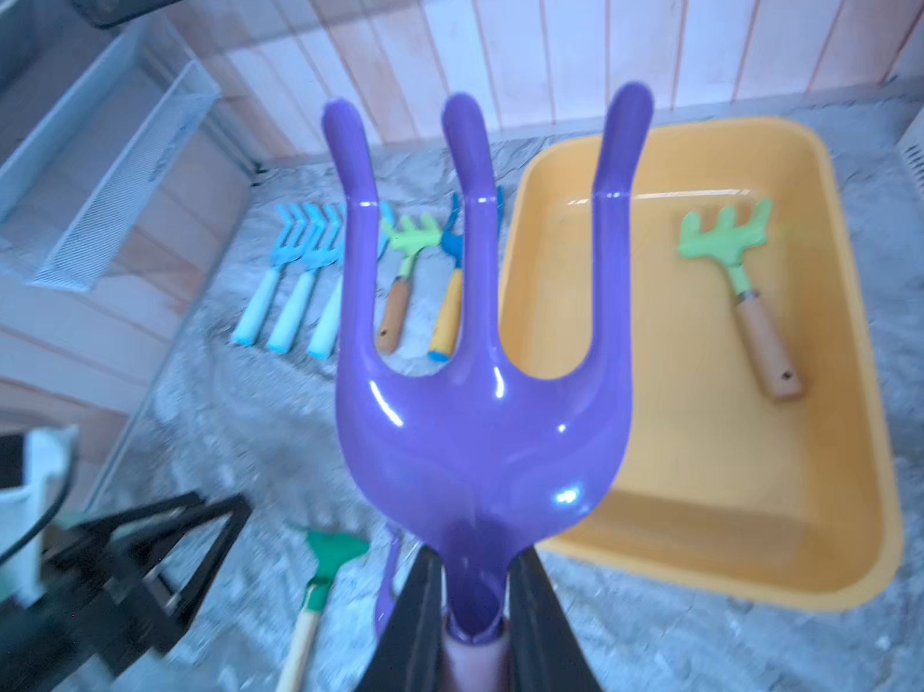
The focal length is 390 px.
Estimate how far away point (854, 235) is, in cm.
34.4
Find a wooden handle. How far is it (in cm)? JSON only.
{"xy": [768, 348], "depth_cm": 30.8}
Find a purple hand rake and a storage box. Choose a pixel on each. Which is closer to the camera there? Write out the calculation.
Purple hand rake: at (481, 388), depth: about 9.5 cm
Storage box: at (698, 453), depth: about 31.0 cm
Depths: 9.5 < 31.0
Closer: purple hand rake
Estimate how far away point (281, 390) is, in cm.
48.3
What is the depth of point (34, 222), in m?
0.452
